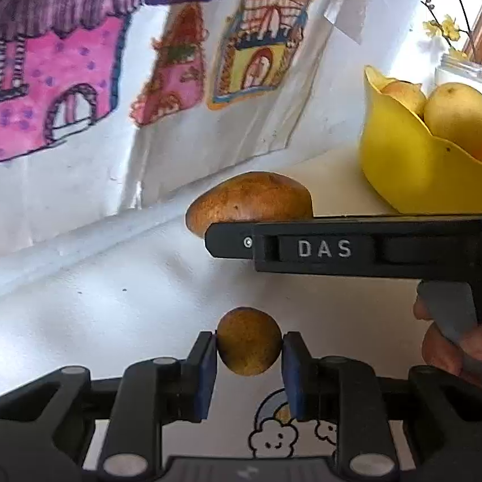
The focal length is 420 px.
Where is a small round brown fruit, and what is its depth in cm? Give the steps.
Pixel: (249, 335)
Edges: (248, 307), (248, 375)
Apparent size = 375 - 307 = 68 px
Real size: about 2.3 cm
Depth = focal length * real size / apparent size = 420 * 2.3 / 68 = 14.2 cm
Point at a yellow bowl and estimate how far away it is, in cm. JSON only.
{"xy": [419, 172], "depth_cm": 32.0}
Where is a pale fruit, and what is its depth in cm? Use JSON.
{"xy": [457, 113], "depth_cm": 26.8}
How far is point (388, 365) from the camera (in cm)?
22.6
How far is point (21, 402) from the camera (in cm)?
7.8
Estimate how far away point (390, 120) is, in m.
0.33
